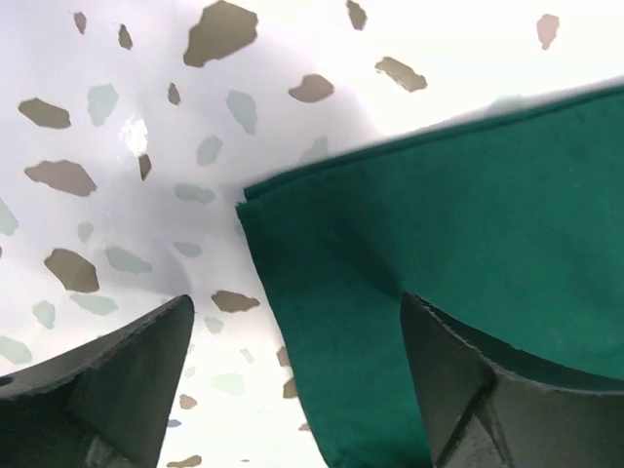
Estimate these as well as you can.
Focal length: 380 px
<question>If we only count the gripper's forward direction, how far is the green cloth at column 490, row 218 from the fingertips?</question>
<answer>0.027m</answer>
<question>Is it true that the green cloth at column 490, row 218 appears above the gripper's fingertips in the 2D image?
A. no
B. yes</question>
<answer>B</answer>
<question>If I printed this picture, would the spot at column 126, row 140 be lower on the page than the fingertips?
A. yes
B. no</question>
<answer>B</answer>
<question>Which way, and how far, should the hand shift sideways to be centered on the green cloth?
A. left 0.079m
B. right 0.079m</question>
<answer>B</answer>
